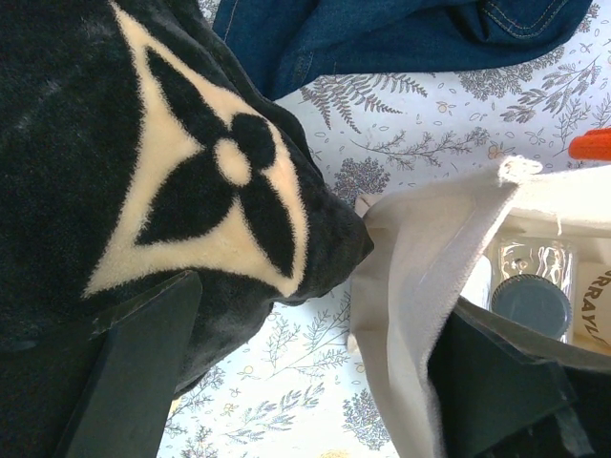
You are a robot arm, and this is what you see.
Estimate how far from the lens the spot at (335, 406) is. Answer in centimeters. Its depth is about 35.8 cm.
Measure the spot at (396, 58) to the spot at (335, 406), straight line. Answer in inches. 13.0 in
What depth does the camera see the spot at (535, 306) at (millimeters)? I'd say 184 mm.
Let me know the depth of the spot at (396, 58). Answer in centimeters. That's 33.0 cm.
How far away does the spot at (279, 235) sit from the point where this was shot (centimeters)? The camera is 19.0 cm from the spot at (279, 235).
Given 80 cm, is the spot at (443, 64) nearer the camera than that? Yes.
